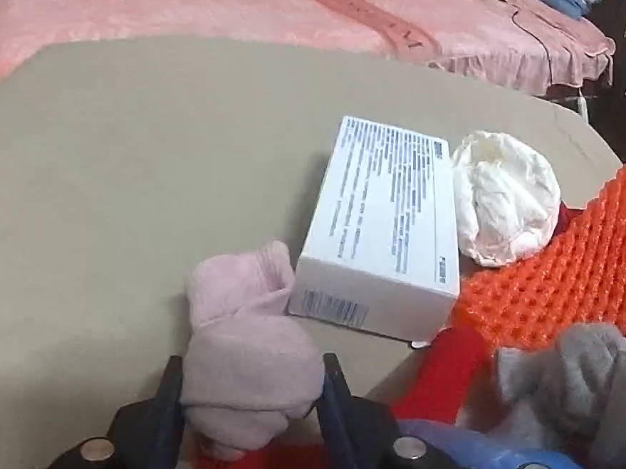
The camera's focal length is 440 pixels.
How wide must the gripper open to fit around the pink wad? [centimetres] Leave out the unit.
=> 3.4
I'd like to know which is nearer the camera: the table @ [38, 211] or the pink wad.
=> pink wad
